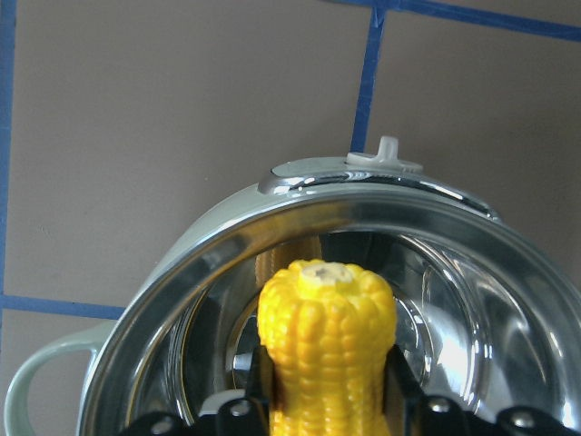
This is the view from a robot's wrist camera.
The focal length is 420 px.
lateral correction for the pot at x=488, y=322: right
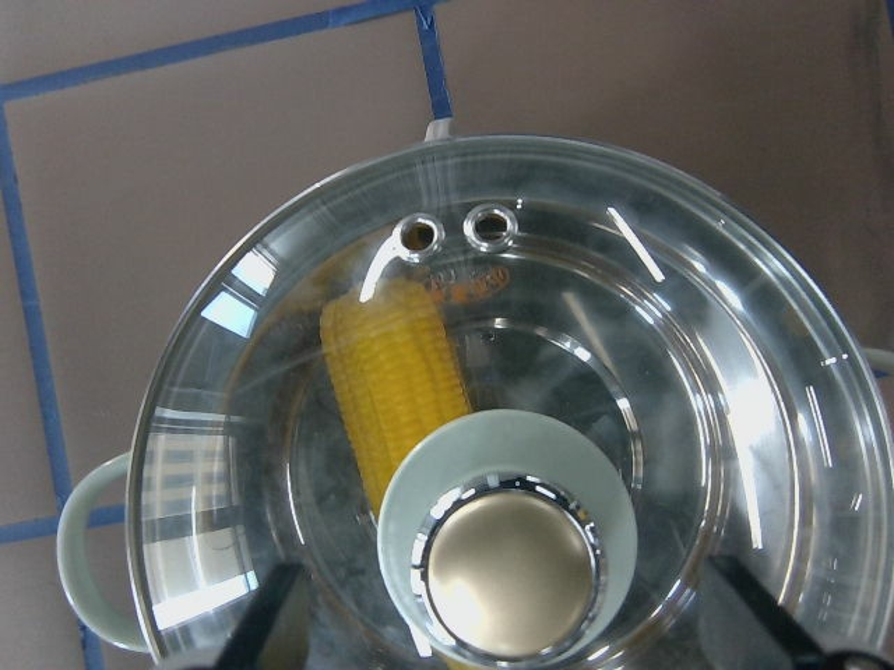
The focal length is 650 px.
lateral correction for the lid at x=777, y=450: right
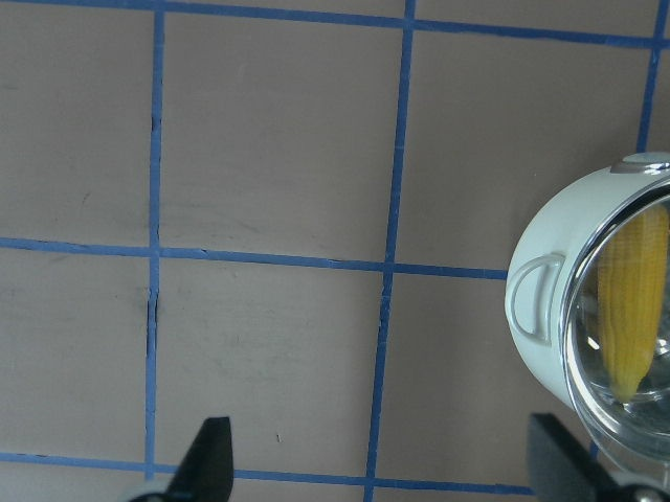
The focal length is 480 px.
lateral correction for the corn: right
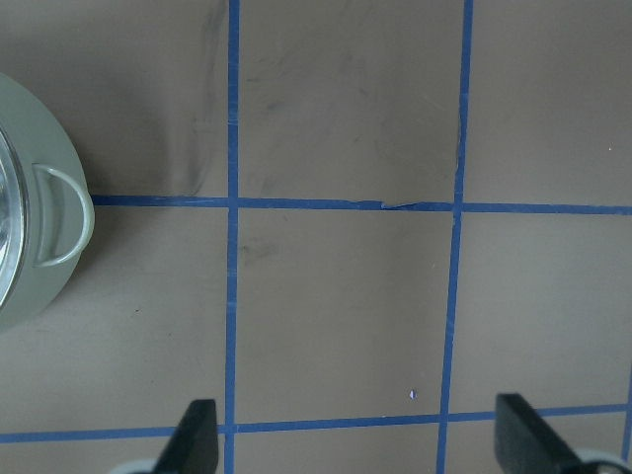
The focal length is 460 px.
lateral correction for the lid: left
